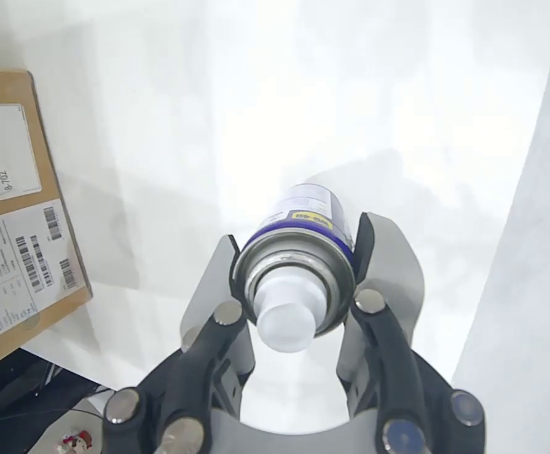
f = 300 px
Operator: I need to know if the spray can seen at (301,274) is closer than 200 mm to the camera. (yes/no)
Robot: yes
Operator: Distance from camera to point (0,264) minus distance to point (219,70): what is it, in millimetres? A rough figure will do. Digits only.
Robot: 77
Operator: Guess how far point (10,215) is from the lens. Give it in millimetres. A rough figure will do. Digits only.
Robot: 269
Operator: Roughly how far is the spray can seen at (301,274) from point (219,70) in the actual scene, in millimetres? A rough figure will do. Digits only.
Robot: 157
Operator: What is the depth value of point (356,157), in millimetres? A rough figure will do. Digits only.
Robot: 175
